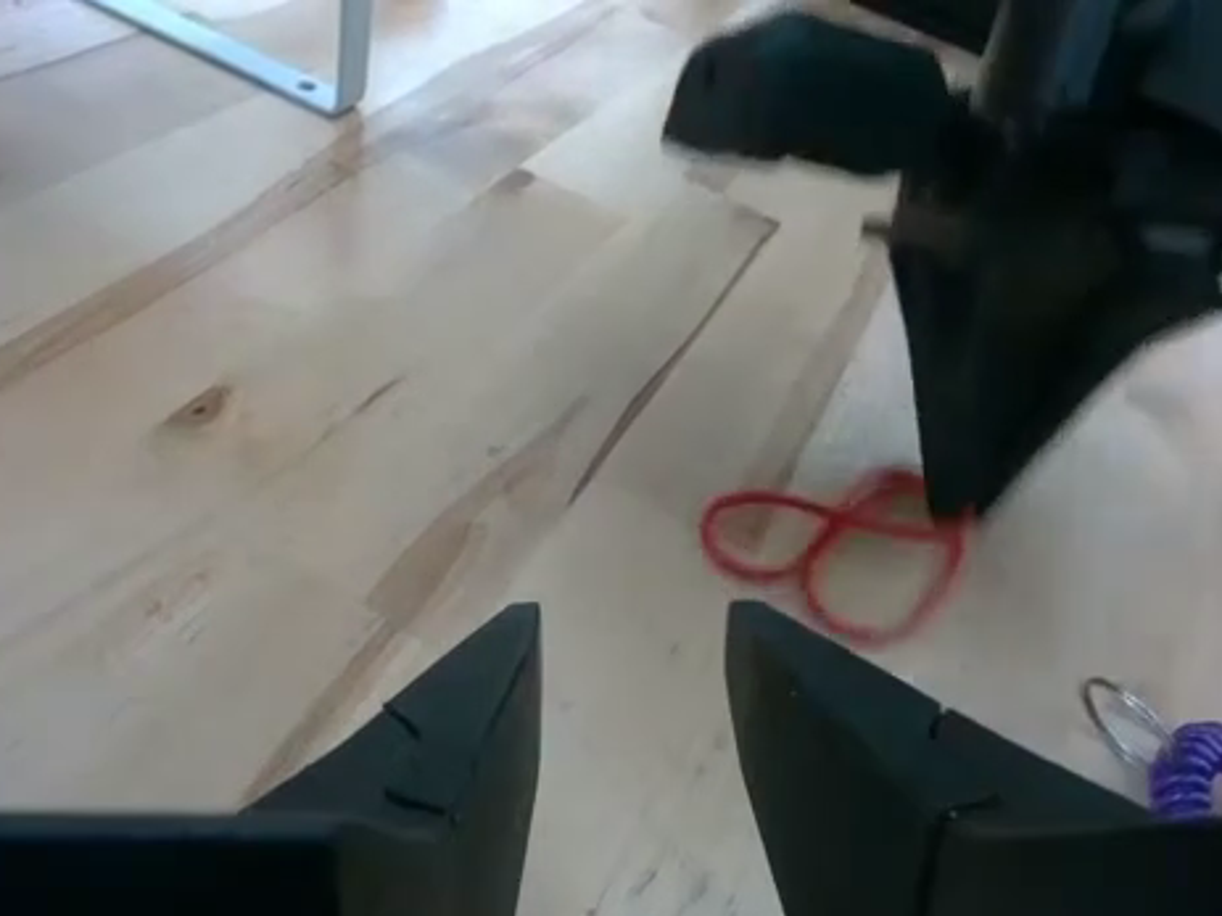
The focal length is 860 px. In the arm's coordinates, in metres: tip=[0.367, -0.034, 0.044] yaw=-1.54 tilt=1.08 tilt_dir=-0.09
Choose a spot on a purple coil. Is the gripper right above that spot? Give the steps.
Purple coil: at (1215, 751)
Going straight down, the gripper lands at: (539, 808)
Offset right in the picture ≈ 0.146 m
Offset up in the picture ≈ 0.019 m
Picture right, in the arm's axes = (cos(yaw), sin(yaw)) = (cos(-1.54), sin(-1.54)) = (0.031, -1.000)
Picture up, in the arm's axes = (-sin(yaw), cos(yaw)) = (1.000, 0.031)
Move = offset right × picture right + offset up × picture up = 0.146 × (0.031, -1.000) + 0.019 × (1.000, 0.031) = (0.024, -0.145) m
Goal = tip + move = (0.367, -0.034) + (0.024, -0.145) = (0.391, -0.179) m
Distance to move = √(0.024² + (-0.145)²) = 0.147 m
Lined up (within 0.02 m)? 0.147 ≥ 0.02, so no
